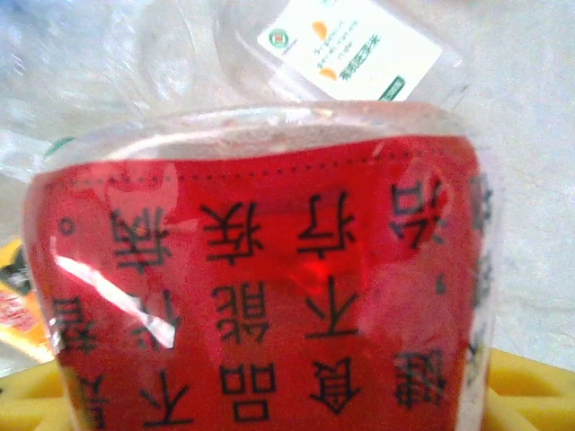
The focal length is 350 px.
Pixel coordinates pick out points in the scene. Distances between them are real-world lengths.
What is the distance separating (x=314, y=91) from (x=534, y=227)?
0.177 m

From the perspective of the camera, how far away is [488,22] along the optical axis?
25.8cm

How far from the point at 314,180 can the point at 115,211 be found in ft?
0.103

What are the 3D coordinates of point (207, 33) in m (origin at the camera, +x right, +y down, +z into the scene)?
(-0.055, -0.133, 0.254)

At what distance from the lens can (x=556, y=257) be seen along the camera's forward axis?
23.6cm

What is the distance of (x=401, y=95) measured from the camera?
0.194 meters

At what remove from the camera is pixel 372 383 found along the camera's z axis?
0.180 feet

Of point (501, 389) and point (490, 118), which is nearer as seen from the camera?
point (501, 389)

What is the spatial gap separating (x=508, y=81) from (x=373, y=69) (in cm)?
12.6

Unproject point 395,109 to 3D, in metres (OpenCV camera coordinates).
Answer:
(0.065, -0.062, 0.203)

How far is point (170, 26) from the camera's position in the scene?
0.828ft

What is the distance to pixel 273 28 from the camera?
0.200 meters

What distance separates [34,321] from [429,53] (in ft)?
0.823

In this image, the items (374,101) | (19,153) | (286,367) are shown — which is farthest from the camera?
(19,153)

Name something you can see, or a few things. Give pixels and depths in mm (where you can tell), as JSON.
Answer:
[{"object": "clear pack", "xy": [350, 45]}, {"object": "red-labelled bottle", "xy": [260, 296], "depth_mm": 54}]

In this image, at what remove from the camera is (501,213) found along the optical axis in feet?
0.783

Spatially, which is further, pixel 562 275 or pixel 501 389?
pixel 562 275

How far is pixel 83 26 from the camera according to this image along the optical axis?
23.8 cm
